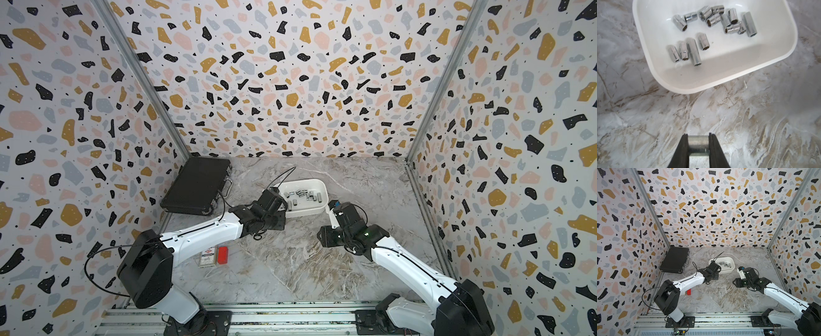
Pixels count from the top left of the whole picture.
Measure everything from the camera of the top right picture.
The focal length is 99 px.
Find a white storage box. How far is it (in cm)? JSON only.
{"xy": [788, 37], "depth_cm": 16.5}
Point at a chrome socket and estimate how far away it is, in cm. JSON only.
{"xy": [697, 144], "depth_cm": 8.1}
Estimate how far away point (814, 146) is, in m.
0.215
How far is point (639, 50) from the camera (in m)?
0.188
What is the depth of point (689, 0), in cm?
17.6
